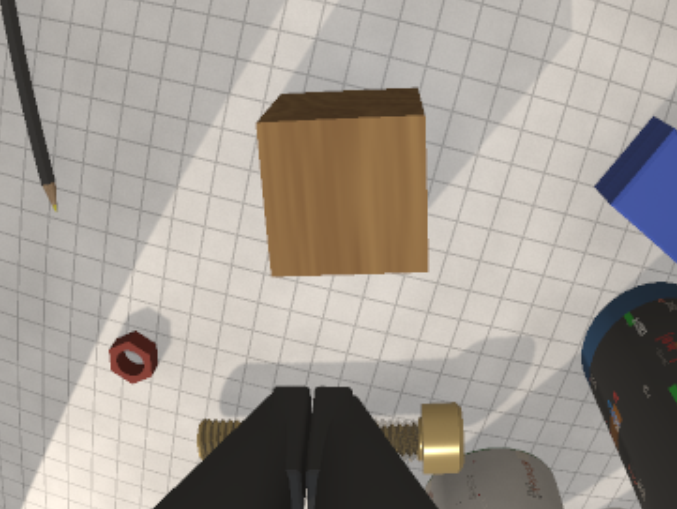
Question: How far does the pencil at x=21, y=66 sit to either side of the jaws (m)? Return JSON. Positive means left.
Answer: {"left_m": 0.125}

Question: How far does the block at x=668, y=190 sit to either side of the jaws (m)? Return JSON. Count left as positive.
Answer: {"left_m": -0.120}

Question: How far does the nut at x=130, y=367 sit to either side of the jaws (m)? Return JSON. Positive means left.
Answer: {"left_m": 0.095}

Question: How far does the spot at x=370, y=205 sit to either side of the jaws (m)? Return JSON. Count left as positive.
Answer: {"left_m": -0.011}

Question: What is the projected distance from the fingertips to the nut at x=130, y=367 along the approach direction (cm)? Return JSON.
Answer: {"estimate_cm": 14.4}

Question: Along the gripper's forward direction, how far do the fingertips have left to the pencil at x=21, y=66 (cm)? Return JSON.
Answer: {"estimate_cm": 14.4}

